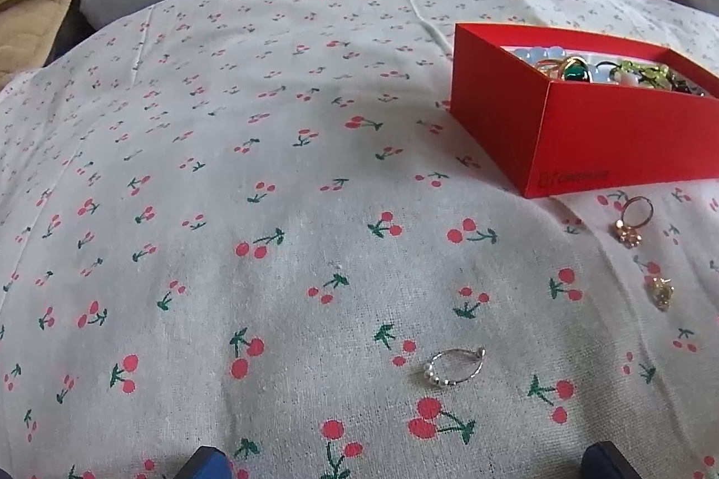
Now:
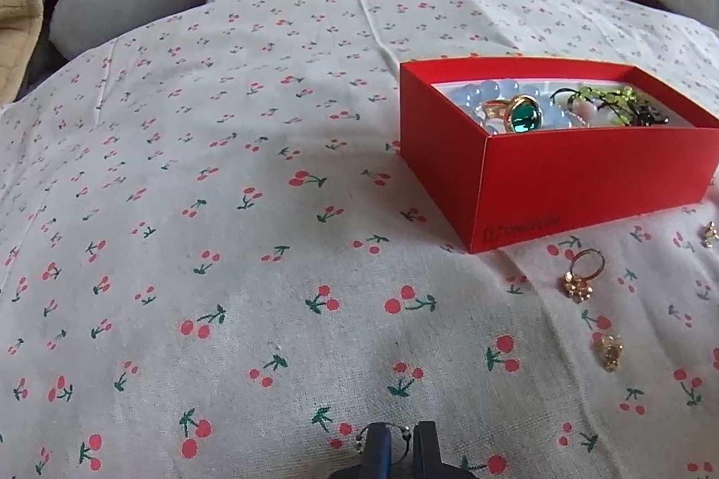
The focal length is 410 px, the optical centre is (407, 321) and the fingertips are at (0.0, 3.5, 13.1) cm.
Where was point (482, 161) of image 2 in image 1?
[543, 104]
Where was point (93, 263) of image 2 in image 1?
[136, 196]
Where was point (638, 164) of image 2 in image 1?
[679, 129]
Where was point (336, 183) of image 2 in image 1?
[392, 128]
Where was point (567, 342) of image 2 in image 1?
[624, 279]
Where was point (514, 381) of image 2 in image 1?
[578, 310]
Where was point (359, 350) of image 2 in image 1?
[423, 273]
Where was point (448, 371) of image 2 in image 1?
[514, 298]
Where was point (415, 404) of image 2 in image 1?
[482, 326]
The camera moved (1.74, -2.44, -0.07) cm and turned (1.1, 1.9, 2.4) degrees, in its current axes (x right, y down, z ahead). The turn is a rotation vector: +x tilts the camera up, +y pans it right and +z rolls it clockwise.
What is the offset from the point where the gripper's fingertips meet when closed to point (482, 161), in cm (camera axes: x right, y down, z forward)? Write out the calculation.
In image 1: (543, 104)
Lens distortion: too large to triangulate
Estimated depth ≈ 14.1 cm
Right of the camera ≈ 2.7 cm
Down from the camera ≈ -5.9 cm
From the fingertips = (right, down, depth) − fingertips = (2.7, -5.9, 14.1) − (0.0, 3.5, 13.1) = (2.7, -9.4, 1.0) cm
If I closed now, would that point be between the fingertips? no
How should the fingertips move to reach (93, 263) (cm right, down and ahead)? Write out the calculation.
In image 1: (136, 196)
Lens distortion: too large to triangulate
Estimated depth ≈ 16.8 cm
Right of the camera ≈ -16.6 cm
Down from the camera ≈ -3.1 cm
From the fingertips = (right, down, depth) − fingertips = (-16.6, -3.1, 16.8) − (0.0, 3.5, 13.1) = (-16.6, -6.6, 3.7) cm
If I closed now, would that point be between the fingertips? no
